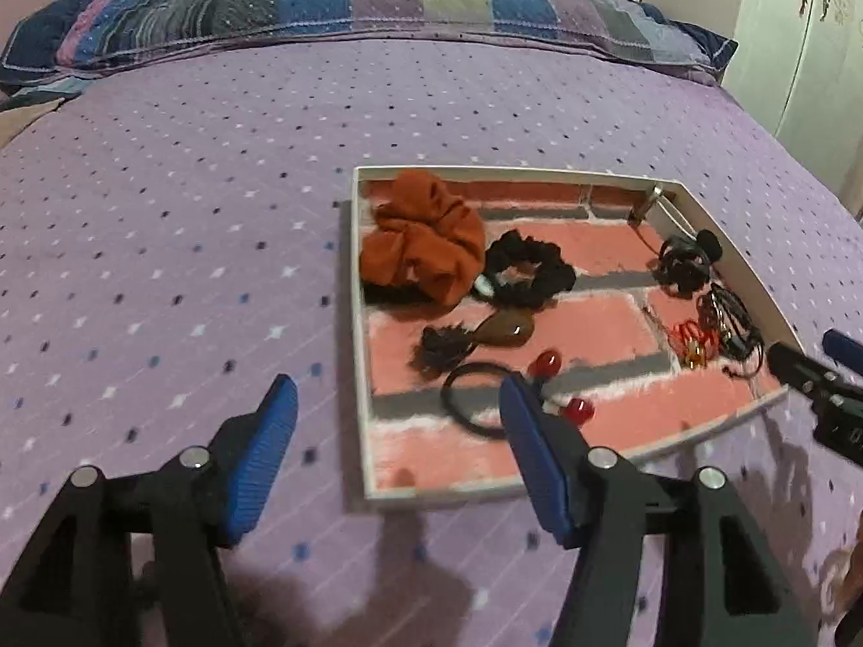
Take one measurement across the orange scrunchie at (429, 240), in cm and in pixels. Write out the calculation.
Physical size ≈ 7.5 cm
Opposite edges: (375, 220), (484, 252)
Apparent size = √((484 - 375)² + (252 - 220)²) = 114 px
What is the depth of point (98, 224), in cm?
31.1
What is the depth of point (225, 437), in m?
0.08
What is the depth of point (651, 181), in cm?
33.2
